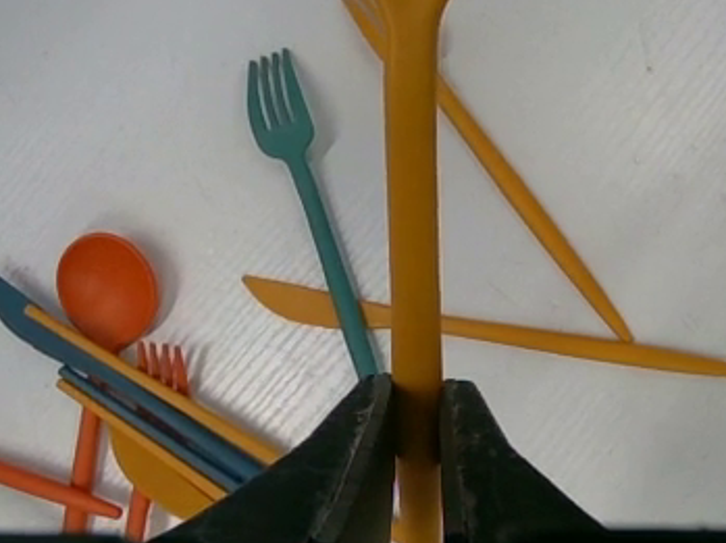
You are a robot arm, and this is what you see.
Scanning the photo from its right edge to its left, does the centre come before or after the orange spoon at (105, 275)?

Before

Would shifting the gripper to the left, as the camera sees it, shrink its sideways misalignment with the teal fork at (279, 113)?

Yes

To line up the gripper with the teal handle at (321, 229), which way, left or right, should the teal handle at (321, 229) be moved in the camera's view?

Right

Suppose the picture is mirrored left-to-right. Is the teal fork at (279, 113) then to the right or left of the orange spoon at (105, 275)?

Left

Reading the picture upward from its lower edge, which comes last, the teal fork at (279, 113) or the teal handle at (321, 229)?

The teal fork

